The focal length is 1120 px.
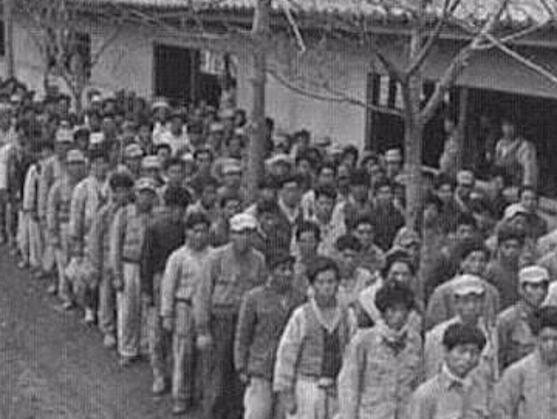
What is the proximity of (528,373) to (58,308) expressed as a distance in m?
5.88

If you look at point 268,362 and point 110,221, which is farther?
point 110,221

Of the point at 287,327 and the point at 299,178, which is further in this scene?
the point at 299,178

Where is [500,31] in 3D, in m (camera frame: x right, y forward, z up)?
(1.71, 8.60, 1.37)

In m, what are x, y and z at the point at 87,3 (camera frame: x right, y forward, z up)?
(-2.72, 15.98, 2.93)

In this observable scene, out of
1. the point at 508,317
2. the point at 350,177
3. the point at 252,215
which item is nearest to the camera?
the point at 508,317

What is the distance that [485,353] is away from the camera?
576 cm

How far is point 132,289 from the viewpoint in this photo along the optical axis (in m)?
8.46

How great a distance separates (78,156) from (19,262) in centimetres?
238

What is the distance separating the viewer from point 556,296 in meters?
6.33

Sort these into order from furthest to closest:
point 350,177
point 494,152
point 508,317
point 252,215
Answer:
point 494,152, point 350,177, point 252,215, point 508,317

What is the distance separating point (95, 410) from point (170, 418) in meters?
0.56

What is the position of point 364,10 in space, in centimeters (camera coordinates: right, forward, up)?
(77, 1004, 179)

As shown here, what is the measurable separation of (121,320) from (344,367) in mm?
3410

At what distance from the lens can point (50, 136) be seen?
11.6 m

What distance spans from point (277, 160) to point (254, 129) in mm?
829

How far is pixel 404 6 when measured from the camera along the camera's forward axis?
672 cm

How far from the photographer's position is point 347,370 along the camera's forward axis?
18.2 feet

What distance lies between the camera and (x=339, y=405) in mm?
5675

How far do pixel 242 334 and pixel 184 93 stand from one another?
10.6 m

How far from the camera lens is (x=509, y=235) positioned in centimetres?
683

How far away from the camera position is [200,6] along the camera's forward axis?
1152cm
